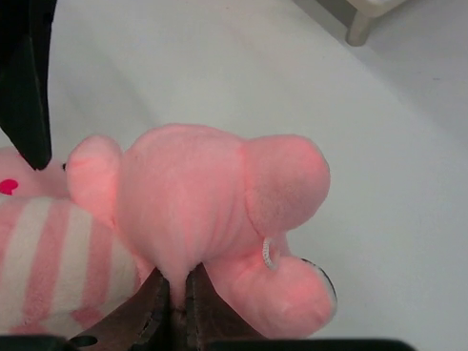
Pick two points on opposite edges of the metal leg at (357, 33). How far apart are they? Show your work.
Real span ≈ 3.4 cm
Edge pixels: (352, 45), (366, 15)
Apparent span = √((366 − 352)² + (45 − 15)²) = 33 px
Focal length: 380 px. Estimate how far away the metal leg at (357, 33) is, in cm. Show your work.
Distance from the camera = focal length × real span ÷ apparent span = 380 × 3.4 ÷ 33 = 39.2 cm
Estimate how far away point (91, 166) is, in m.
0.161
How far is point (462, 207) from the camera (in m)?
0.355
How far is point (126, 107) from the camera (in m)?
0.420
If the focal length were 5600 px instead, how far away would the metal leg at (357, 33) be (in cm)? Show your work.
Distance from the camera = focal length × real span ÷ apparent span = 5600 × 3.4 ÷ 33 = 577.0 cm
